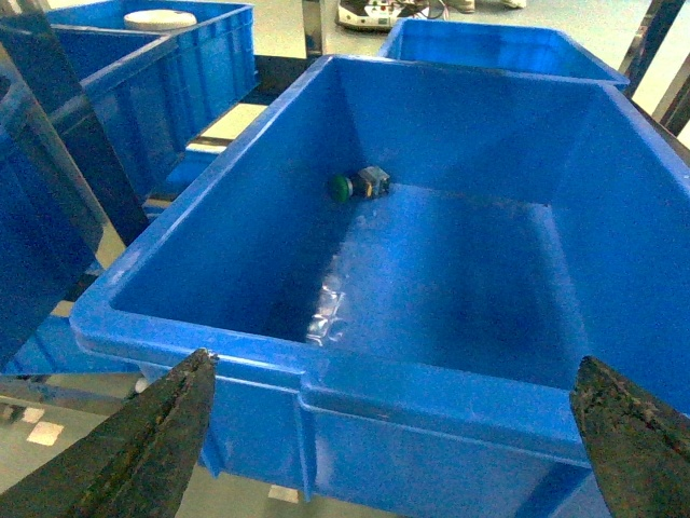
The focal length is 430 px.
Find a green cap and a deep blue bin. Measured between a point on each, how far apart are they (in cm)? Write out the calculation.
Green cap: pixel (339, 183), depth ≈ 58.6 cm
Deep blue bin: pixel (507, 48), depth ≈ 90.3 cm
Offset in the image plane ≈ 49.5 cm
Depth offset = 90.3 - 58.6 = 31.7 cm
Distance = √(offset in the image plane² + depth offset²) = √(49.5² + 31.7²) = 58.8 cm
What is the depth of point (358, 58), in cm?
54.7
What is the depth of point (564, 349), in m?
0.424
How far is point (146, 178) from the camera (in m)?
0.588
